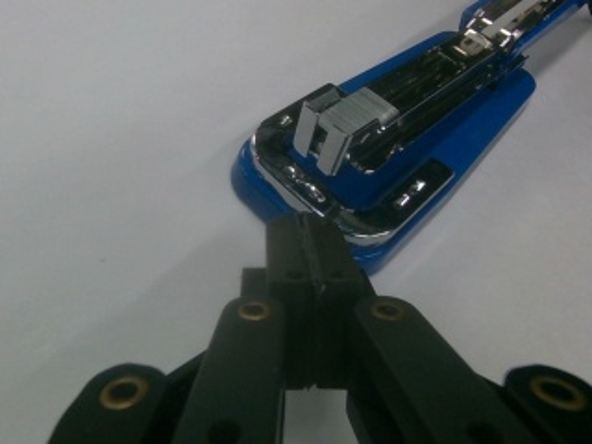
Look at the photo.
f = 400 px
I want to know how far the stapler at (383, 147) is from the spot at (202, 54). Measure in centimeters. Just about 9.2 centimeters.
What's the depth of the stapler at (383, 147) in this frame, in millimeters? 115 millimeters, roughly.
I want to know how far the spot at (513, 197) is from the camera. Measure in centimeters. I'd estimate 15.2 centimeters.
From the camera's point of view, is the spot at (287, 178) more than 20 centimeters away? no
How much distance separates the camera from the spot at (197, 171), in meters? Maybe 0.130 meters.
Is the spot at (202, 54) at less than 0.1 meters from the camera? no
